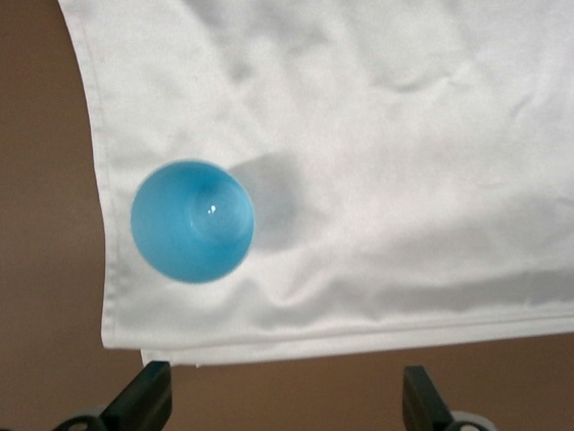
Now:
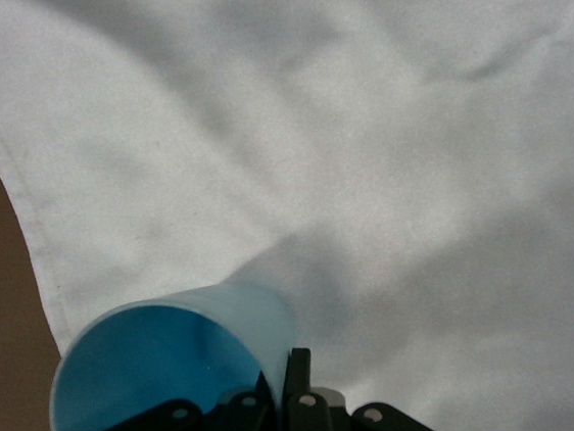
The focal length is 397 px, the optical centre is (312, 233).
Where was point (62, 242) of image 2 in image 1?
[116, 126]
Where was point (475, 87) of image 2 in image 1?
[400, 96]
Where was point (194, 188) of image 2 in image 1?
[214, 113]
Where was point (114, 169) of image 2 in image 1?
[163, 86]
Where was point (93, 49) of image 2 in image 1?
[166, 2]
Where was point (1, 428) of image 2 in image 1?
[46, 241]
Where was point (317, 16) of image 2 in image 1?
[317, 25]
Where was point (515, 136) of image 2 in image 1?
[415, 131]
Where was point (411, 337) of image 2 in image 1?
[327, 235]
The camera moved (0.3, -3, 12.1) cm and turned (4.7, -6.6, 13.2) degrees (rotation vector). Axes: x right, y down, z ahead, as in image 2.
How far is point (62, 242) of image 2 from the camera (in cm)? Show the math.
Same point in image 1: (116, 126)
Lens distortion: small
Without the rotation = (116, 126) rotated by (-4.7, 6.6, -13.2) degrees = (158, 204)
Shift in x = 158 - 62 = 96 px
Pixels from centre = 158 - 312 = -154 px
Depth = (focal length × move right - pixels from centre × move ahead) / shift = (397 × 0.3 - (-154) × 12.1) / 96 = (119.1 - (-1863.4)) / 96 = 1982.5 / 96 = 20.7 cm
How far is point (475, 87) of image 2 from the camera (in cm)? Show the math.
Same point in image 1: (400, 96)
Lens distortion: small
Without the rotation = (400, 96) rotated by (-4.7, 6.6, -13.2) degrees = (416, 106)
Shift in x = 416 - 475 = -59 px
Pixels from centre = 416 - 312 = 104 px
Depth = (focal length × move right - pixels from centre × move ahead) / shift = (397 × 0.3 - 104 × 12.1) / (-59) = (119.1 - 1258.4) / (-59) = -1139.3 / (-59) = 19.3 cm
